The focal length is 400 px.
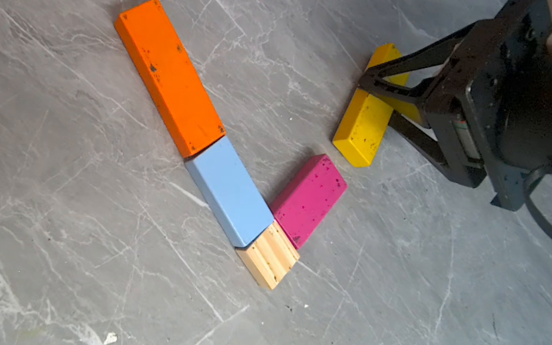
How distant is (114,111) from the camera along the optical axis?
0.220 m

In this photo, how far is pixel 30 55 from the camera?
195 mm

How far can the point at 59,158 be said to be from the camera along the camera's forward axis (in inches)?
7.81

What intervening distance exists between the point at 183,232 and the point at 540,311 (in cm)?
36.2

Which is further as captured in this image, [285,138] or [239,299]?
[285,138]

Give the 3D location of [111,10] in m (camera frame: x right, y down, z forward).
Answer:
(-0.100, -0.093, 0.226)

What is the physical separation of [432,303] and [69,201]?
0.960 feet

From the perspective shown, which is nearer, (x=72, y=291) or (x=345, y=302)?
(x=72, y=291)

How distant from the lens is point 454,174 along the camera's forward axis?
11.38 inches

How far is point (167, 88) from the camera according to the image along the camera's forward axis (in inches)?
8.91

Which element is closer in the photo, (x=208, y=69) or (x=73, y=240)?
(x=73, y=240)

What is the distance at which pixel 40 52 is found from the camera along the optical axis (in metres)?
0.198

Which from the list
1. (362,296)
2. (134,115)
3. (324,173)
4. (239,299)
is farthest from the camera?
(362,296)

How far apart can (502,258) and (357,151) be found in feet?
0.632

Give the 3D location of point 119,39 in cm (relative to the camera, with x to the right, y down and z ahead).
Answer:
(-9.5, -7.7, 22.7)

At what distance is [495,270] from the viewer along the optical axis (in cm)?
40.8

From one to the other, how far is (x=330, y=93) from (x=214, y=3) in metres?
0.109

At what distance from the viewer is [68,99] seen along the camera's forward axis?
20.5 centimetres

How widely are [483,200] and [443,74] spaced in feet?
0.642

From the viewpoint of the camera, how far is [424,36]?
1.290 feet

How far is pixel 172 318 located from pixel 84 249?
6.6cm

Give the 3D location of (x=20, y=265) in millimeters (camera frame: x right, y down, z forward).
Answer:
(-133, 46, 181)

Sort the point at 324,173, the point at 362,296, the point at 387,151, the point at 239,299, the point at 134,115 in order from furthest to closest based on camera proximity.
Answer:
the point at 387,151 > the point at 362,296 > the point at 324,173 > the point at 239,299 > the point at 134,115
